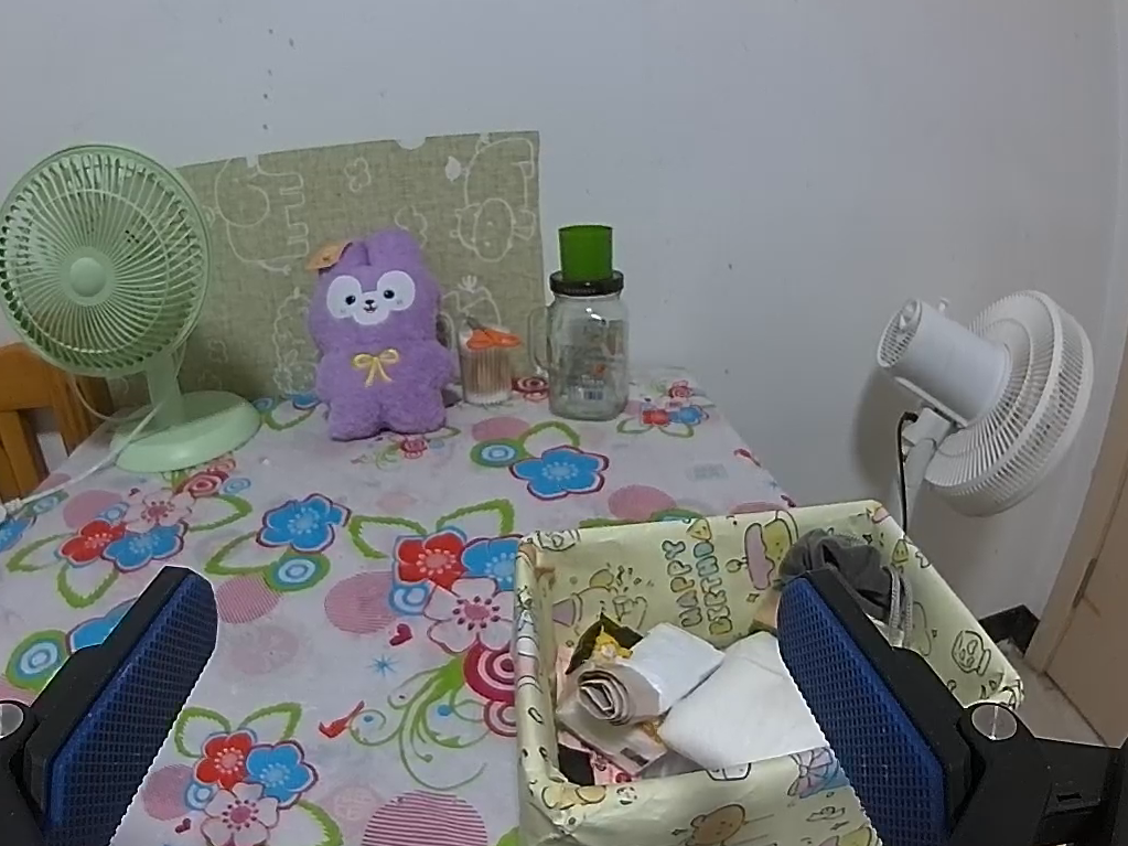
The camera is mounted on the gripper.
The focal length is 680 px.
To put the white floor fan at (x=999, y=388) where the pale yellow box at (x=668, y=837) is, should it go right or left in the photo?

left

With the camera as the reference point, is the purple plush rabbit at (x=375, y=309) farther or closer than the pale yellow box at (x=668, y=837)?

farther

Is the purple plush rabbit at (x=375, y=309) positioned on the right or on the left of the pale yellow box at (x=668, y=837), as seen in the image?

left

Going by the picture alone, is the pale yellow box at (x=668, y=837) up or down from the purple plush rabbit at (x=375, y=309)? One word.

down

